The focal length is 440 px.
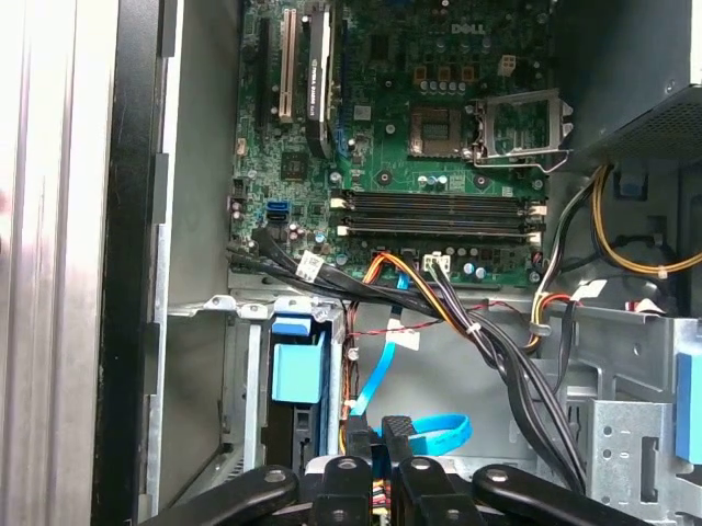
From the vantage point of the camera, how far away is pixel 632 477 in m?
0.187

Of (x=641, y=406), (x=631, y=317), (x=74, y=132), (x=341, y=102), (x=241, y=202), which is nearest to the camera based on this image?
(x=641, y=406)

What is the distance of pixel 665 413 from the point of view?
187mm

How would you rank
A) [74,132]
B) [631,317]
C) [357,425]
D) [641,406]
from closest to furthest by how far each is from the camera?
[357,425] → [641,406] → [631,317] → [74,132]

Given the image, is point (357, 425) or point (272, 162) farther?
point (272, 162)

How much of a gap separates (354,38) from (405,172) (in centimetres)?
11.5

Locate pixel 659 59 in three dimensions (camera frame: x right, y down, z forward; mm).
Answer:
(156, -105, 216)

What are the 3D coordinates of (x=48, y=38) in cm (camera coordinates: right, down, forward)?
(-26.3, -20.1, 37.8)

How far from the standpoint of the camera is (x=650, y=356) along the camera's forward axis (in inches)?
8.03

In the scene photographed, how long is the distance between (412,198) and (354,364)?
0.133 metres

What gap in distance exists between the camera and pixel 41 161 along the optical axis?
375 millimetres

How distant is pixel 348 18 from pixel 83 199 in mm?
269

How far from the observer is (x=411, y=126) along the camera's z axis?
33.9 centimetres

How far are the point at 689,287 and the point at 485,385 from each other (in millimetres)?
167

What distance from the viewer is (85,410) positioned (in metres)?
0.367

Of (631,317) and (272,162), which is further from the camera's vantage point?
(272,162)

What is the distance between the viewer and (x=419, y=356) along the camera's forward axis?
35.5cm

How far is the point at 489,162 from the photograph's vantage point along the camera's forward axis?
33.5 centimetres

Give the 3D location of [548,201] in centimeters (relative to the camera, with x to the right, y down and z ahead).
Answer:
(15.9, -5.3, 34.3)

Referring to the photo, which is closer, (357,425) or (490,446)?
(357,425)

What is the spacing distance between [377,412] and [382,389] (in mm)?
19

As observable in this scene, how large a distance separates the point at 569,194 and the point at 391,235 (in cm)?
14.8

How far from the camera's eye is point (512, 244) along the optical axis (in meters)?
0.333
